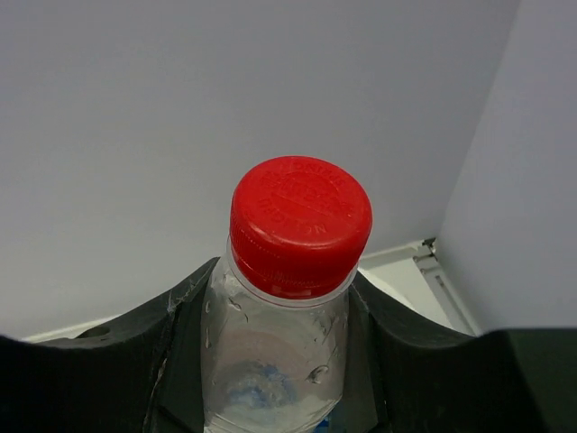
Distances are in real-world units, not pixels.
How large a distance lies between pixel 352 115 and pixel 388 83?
55mm

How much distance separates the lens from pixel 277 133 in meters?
0.434

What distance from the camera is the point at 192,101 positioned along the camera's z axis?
0.381m

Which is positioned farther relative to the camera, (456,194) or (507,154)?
(456,194)

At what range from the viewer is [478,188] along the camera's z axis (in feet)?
1.745

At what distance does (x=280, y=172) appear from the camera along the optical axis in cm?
9.5

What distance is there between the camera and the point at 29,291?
52.6 cm

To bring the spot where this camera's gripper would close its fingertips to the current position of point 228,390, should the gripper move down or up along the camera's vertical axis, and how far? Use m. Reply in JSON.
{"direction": "down", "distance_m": 0.032}

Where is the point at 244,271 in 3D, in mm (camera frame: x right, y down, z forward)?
(-11, 13, 90)

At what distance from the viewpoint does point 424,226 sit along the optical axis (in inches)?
25.40

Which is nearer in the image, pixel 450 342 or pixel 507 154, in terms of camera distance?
pixel 450 342

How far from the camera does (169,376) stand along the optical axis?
0.261 ft

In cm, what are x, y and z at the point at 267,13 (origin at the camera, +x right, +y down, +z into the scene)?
(-2.2, -19.6, 33.6)

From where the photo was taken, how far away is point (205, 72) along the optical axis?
362mm

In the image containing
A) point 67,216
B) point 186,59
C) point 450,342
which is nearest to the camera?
point 450,342

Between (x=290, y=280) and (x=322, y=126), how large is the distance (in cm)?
38.2

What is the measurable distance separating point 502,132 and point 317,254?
0.480 m

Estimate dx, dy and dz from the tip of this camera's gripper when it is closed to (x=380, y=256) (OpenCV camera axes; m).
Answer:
(0.174, 0.050, 0.516)

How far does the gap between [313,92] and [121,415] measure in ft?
1.288

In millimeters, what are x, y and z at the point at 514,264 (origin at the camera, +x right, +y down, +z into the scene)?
(310, 63, 488)

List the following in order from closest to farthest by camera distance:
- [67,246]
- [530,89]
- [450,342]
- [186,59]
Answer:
1. [450,342]
2. [186,59]
3. [530,89]
4. [67,246]

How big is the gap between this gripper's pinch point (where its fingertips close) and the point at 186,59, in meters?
0.283

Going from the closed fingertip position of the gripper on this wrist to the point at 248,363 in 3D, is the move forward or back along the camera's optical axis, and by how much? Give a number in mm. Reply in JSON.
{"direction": "back", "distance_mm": 47}

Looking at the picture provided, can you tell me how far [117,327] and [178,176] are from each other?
386 millimetres

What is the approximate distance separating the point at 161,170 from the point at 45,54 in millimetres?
160

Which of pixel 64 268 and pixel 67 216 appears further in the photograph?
pixel 64 268

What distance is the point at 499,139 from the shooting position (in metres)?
0.465
